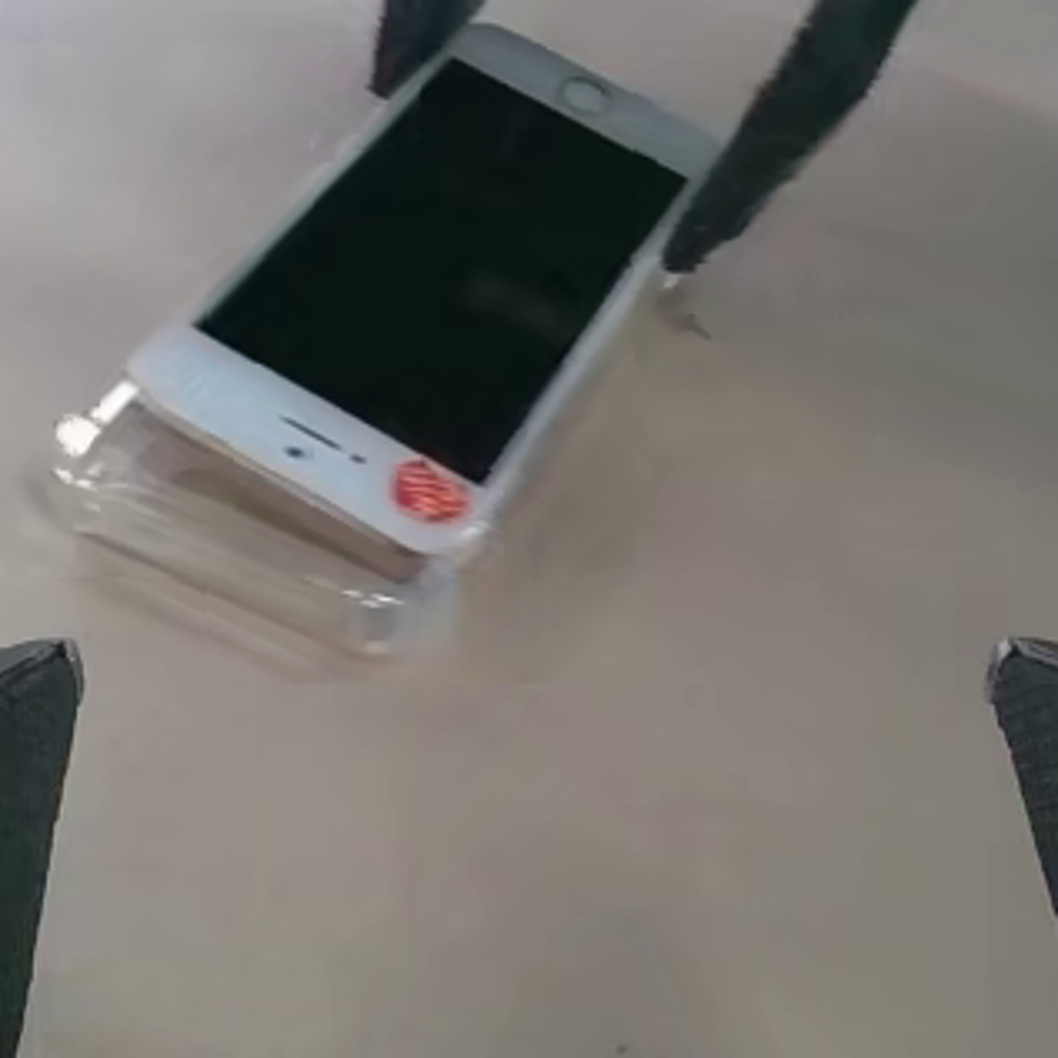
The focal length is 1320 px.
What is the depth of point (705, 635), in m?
0.180
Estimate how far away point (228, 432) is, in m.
0.181
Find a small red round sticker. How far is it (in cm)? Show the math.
Location: (432, 495)
Edges: (395, 476), (467, 512)
Size in pixels = √((467 - 395)² + (512 - 476)²) = 80 px
Real size ≈ 1.1 cm
Distance from the camera = focal length × real size / size in pixels = 1320 × 1.1 / 80 = 18.2 cm
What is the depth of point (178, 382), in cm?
18.4
